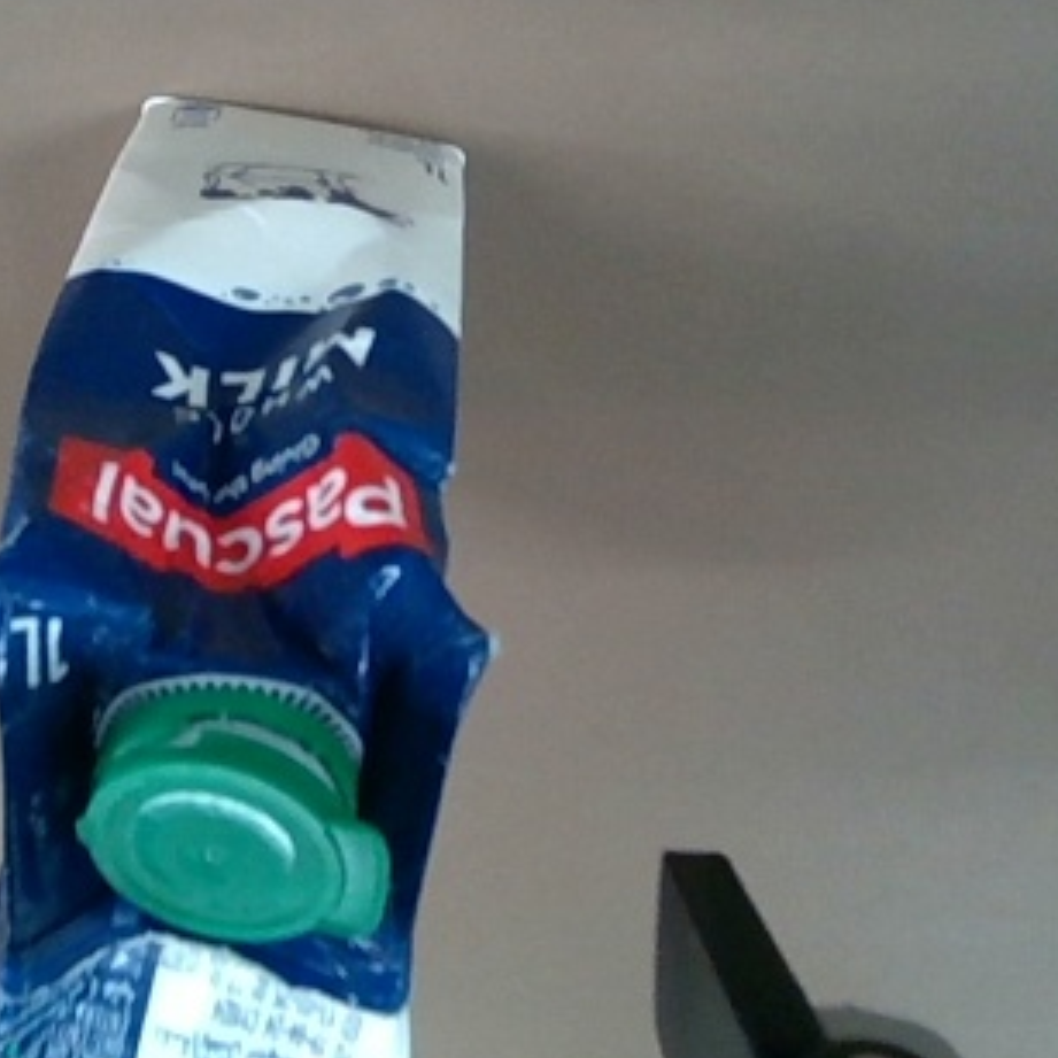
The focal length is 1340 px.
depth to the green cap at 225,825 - 6 inches
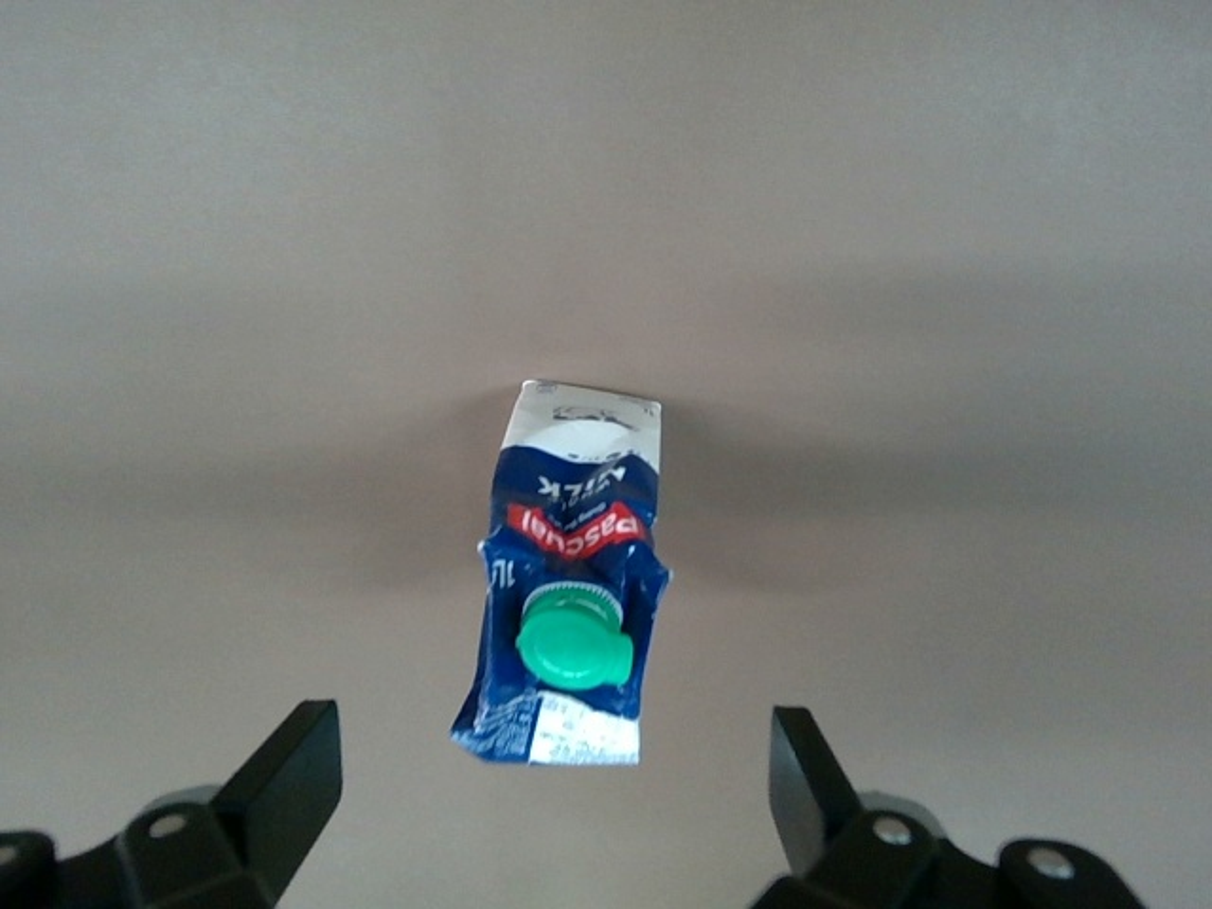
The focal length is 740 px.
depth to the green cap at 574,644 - 9 inches
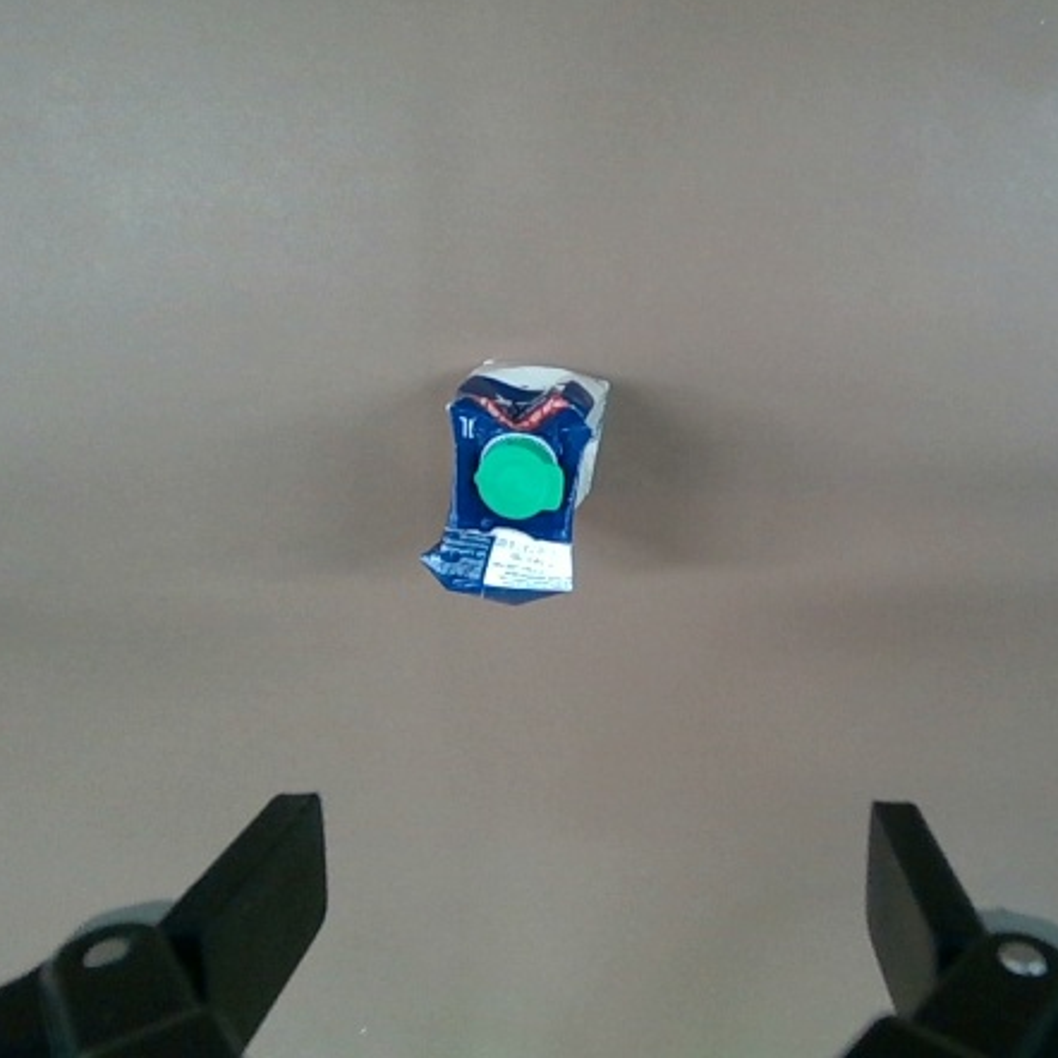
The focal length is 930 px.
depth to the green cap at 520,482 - 14 inches
